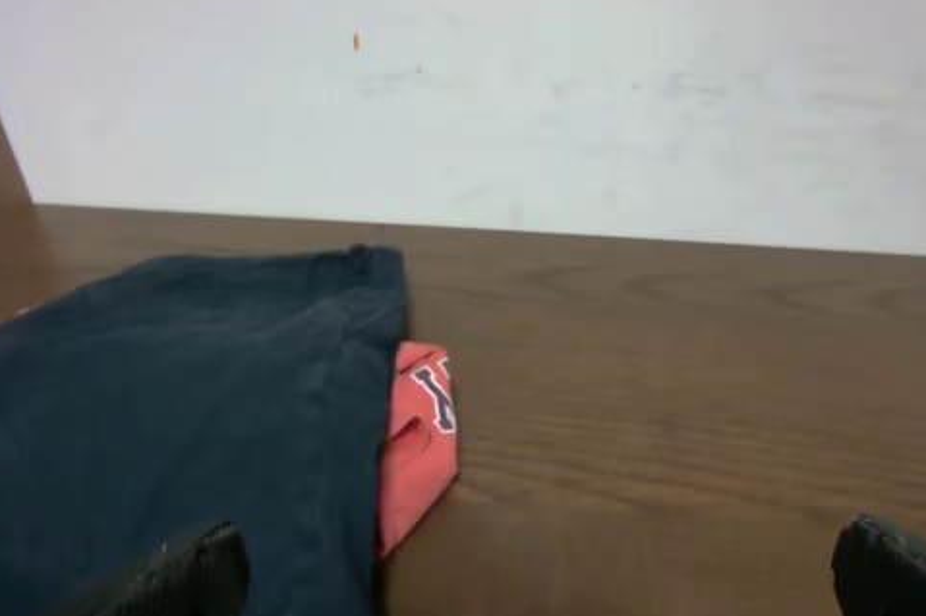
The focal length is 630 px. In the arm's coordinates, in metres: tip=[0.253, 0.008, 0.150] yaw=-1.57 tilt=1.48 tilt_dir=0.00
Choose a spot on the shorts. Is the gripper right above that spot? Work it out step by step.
Shorts: at (134, 425)
Where the gripper would land: below the image
Error right in the image ≈ -0.187 m
Error up in the image ≈ 0.162 m
Image right, in the arm's axes = (cos(yaw), sin(yaw)) = (cos(-1.57), sin(-1.57)) = (0.001, -1.000)
Image up, in the arm's axes = (-sin(yaw), cos(yaw)) = (1.000, 0.001)
Move = error right * image right + error up * image up = -0.187 * (0.001, -1.000) + 0.162 * (1.000, 0.001) = (0.162, 0.187) m
Target = tip + move = (0.253, 0.008) + (0.162, 0.187) = (0.415, 0.195) m
Length of the move = sqrt(0.162^2 + 0.187^2) = 0.247 m
Lined up (within 0.02 m)? 0.247 >= 0.02, so no
